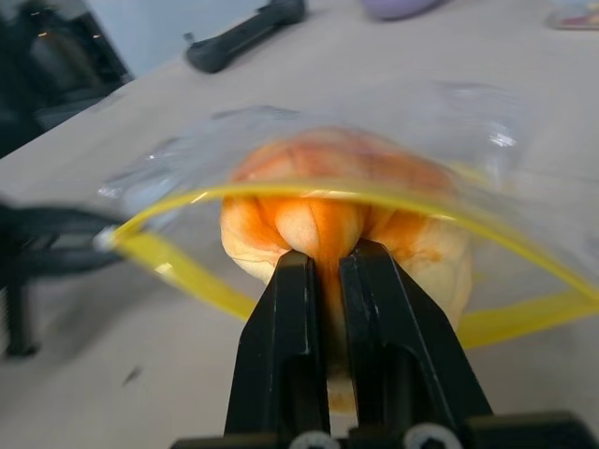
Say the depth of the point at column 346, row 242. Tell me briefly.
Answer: The point at column 346, row 242 sits about 8.4 cm away.
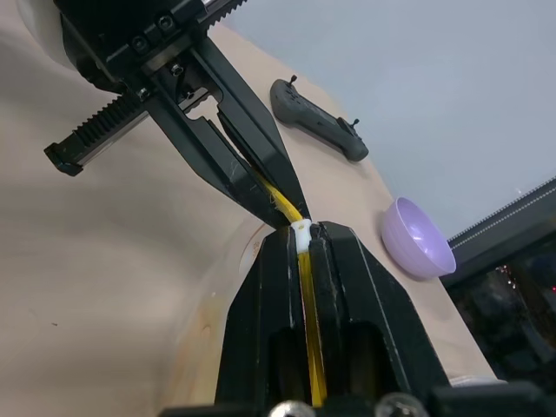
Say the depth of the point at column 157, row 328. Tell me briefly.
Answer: The point at column 157, row 328 sits about 21.0 cm away.
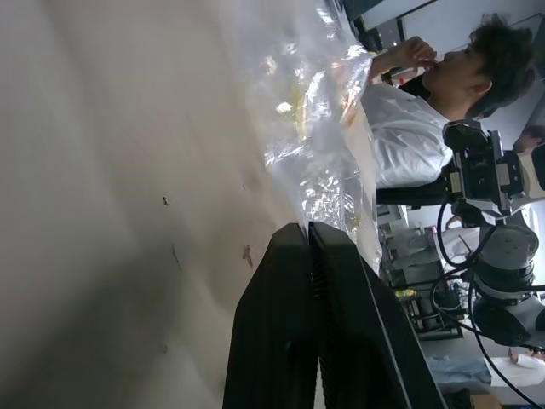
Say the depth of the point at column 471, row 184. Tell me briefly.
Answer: The point at column 471, row 184 sits about 30.5 cm away.
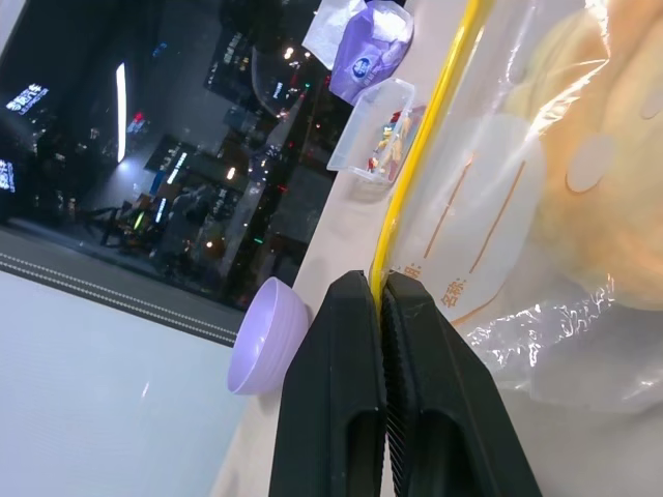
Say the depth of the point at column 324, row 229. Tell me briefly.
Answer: The point at column 324, row 229 sits about 50.6 cm away.
